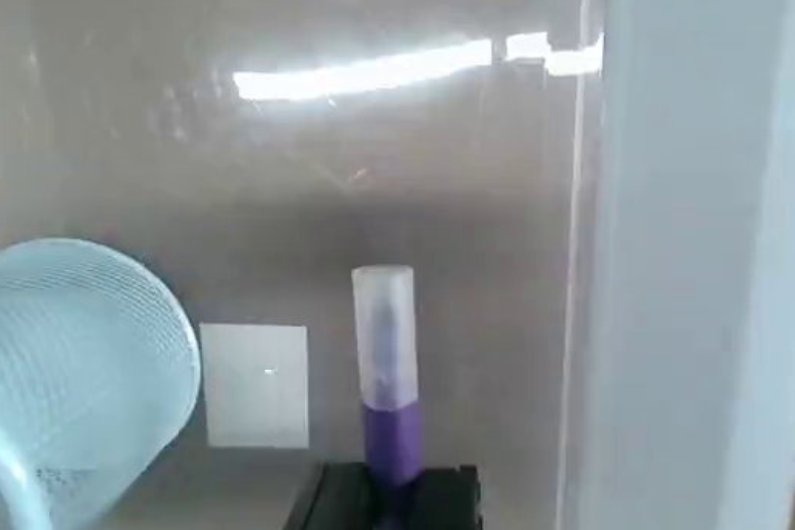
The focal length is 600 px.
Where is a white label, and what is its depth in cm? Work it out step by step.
Position in the image: (253, 382)
Endpoints: (204, 386), (307, 386)
Apparent size = 307 - 204 = 103 px
True size: about 3.5 cm
Depth = focal length * true size / apparent size = 600 * 3.5 / 103 = 20.4 cm
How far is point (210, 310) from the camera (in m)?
0.197
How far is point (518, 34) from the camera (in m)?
0.181
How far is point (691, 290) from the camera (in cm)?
20.5
